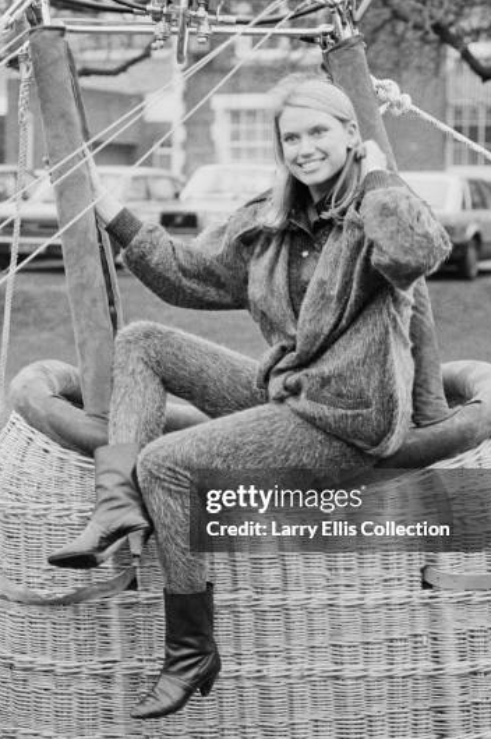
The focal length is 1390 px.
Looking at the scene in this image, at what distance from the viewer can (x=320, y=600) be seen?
294 centimetres

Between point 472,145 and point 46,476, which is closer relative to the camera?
point 46,476

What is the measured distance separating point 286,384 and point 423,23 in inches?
335

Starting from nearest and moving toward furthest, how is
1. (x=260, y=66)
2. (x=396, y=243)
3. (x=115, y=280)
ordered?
(x=396, y=243), (x=115, y=280), (x=260, y=66)

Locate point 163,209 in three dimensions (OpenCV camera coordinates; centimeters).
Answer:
(-107, -210, 1821)

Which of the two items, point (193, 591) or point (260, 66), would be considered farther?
point (260, 66)

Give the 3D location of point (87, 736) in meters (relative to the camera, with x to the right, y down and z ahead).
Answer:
(-0.35, 0.80, 3.04)

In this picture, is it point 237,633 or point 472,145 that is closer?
point 237,633

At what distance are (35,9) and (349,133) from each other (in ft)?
3.15

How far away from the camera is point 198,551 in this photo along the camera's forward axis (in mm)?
2865

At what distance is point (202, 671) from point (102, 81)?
29532 millimetres

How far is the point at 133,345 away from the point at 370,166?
0.66 metres

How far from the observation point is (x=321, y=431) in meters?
2.87

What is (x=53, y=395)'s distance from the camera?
320cm

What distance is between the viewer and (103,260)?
347 centimetres

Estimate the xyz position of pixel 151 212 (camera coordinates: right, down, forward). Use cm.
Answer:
(-123, -205, 1812)

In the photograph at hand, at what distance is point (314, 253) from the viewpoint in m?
3.01

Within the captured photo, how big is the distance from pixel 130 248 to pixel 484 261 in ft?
53.7

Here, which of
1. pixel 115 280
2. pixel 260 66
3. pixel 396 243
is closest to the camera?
pixel 396 243

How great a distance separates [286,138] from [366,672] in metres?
1.16

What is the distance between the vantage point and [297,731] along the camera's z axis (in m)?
2.99

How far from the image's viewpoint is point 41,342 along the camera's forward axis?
38.2ft

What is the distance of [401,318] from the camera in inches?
113
